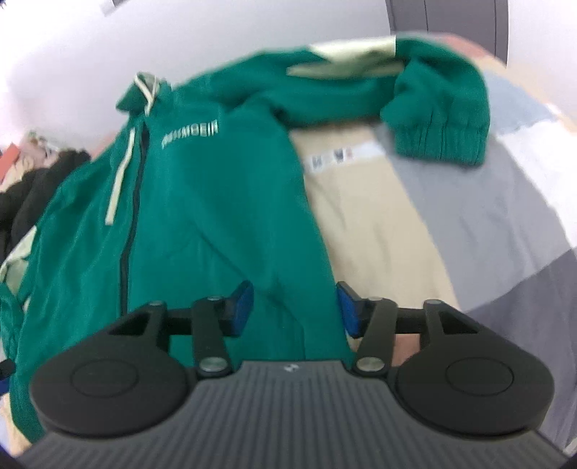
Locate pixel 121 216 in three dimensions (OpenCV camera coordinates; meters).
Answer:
(-0.250, -0.017, 0.333)

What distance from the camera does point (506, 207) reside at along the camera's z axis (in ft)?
0.619

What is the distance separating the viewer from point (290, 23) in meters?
1.161

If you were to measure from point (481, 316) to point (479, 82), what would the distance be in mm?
234

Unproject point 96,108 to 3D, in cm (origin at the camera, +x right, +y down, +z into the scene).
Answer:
(-125.3, -76.4, 123.2)

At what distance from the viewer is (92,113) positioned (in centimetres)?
124.6

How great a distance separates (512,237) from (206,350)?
0.789 feet

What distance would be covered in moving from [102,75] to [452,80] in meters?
1.755

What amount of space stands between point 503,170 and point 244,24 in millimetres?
1471

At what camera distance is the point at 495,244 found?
17.6 centimetres

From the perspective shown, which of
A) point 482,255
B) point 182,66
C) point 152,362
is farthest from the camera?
point 182,66

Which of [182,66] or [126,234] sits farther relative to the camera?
[182,66]

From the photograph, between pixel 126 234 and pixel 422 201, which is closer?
pixel 422 201

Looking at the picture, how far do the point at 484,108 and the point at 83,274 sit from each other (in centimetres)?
53.5

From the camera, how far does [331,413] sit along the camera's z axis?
0.042m

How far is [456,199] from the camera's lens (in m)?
0.215

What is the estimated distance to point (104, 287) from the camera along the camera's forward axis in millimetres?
258

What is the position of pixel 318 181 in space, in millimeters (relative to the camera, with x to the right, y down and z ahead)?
(28, -50, 280)

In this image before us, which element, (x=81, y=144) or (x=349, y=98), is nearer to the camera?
(x=349, y=98)

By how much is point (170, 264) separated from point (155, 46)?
1.503m

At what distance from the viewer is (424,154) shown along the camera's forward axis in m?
0.247

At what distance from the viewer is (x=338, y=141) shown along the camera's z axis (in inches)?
12.35

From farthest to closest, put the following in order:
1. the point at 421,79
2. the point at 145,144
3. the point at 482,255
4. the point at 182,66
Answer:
the point at 182,66, the point at 145,144, the point at 421,79, the point at 482,255
